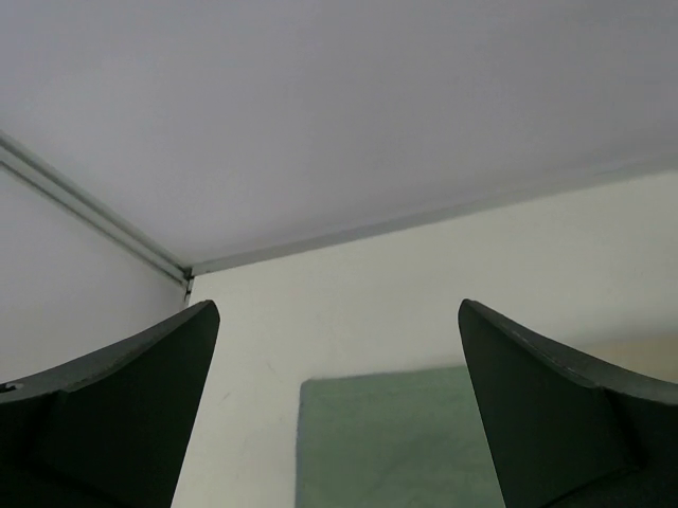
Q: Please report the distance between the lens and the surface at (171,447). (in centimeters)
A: Roughly 11.0 cm from the viewpoint.
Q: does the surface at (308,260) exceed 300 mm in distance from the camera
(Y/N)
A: Y
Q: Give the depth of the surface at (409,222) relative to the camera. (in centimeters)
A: Somewhere near 58.5 cm.
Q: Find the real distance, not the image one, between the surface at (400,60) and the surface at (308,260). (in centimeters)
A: My estimate is 30.8 cm.
